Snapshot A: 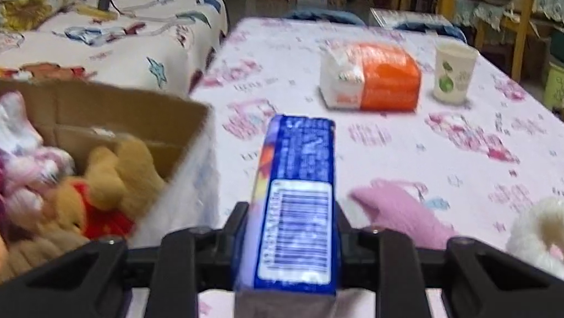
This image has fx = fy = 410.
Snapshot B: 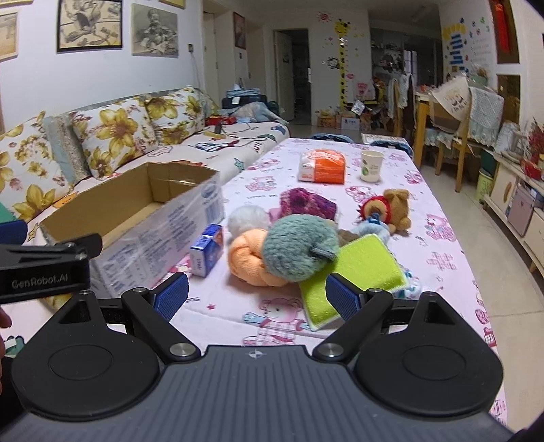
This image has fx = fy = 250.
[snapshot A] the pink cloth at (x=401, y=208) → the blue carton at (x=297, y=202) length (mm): 189
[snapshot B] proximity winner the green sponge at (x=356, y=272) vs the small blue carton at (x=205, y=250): green sponge
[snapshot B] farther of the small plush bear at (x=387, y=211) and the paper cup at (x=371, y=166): paper cup
